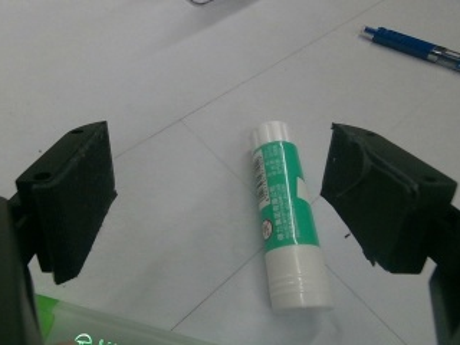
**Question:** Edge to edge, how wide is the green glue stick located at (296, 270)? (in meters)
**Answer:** 0.023 m.

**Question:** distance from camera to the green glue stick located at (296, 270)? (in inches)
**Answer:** 5.2 in.

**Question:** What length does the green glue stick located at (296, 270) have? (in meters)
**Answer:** 0.093 m.

